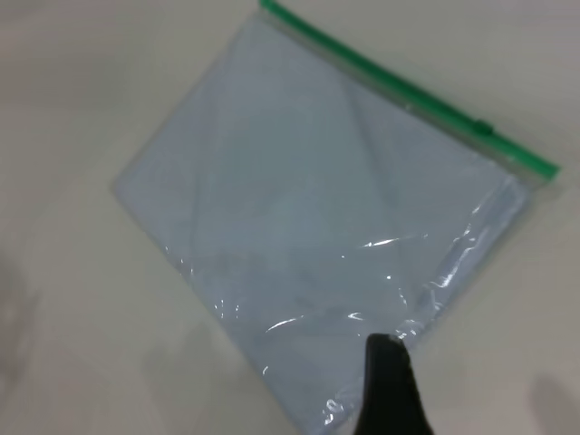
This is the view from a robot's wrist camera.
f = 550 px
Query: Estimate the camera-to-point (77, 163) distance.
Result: ~19.8 inches
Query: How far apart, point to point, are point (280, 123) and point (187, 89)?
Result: ~4.2 inches
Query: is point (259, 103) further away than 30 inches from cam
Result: no
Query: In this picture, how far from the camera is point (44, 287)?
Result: ~19.1 inches
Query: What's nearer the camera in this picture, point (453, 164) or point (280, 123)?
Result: point (453, 164)
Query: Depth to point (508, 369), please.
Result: ~11.4 inches
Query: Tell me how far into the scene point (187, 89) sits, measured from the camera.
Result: ~18.2 inches
